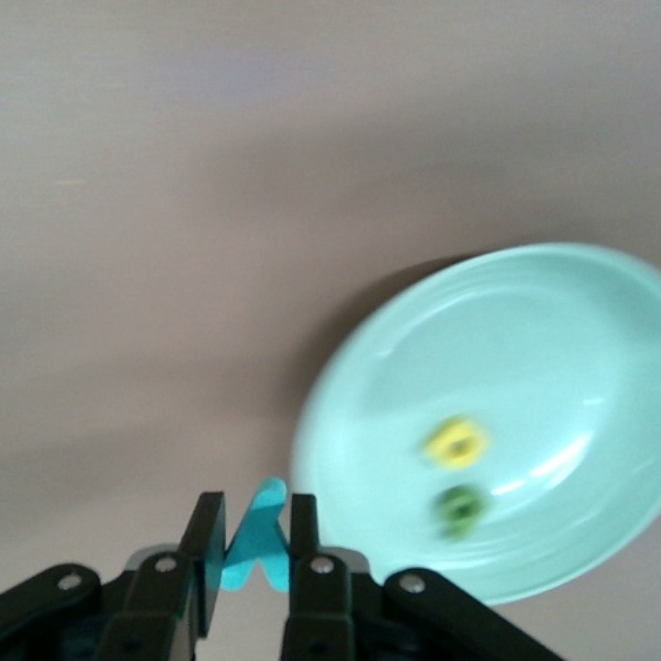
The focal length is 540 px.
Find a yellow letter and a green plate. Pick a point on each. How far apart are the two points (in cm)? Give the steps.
Yellow letter: at (456, 441), depth: about 27.0 cm
Green plate: at (568, 346), depth: about 26.0 cm
Offset across the image: about 7.1 cm
Depth offset = 27.0 - 26.0 = 1.0 cm
Total distance = sqrt(offset across the image^2 + depth offset^2) = sqrt(7.1^2 + 1.0^2) = 7.2 cm
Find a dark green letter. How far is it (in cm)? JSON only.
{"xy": [456, 508], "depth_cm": 28.7}
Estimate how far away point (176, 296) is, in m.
0.235
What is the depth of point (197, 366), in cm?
24.8
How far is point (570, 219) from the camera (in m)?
0.242
